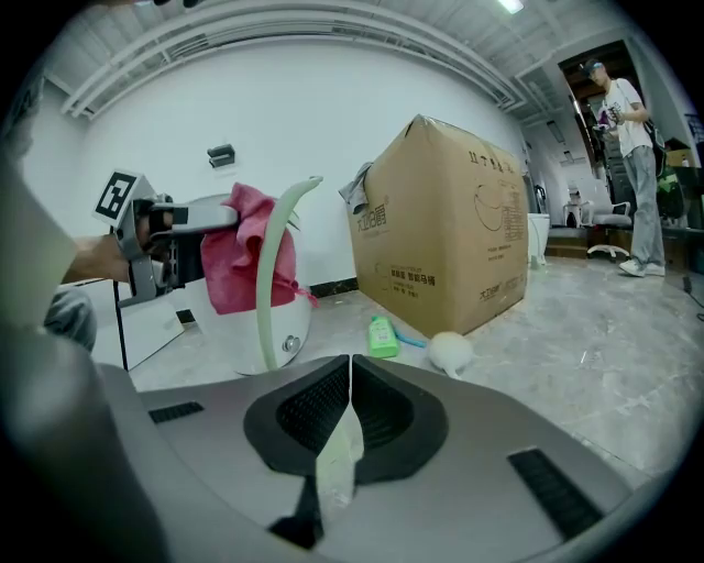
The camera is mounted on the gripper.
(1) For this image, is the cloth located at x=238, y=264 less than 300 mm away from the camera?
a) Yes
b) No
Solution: a
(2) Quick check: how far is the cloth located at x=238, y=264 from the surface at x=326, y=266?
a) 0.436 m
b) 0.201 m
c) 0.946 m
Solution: c
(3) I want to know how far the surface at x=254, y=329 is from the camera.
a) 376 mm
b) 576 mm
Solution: a
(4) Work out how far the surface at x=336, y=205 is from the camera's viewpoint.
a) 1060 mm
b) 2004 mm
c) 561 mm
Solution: a
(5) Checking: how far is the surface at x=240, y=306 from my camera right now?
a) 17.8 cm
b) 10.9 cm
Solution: a
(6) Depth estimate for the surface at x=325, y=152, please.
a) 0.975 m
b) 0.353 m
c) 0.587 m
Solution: a
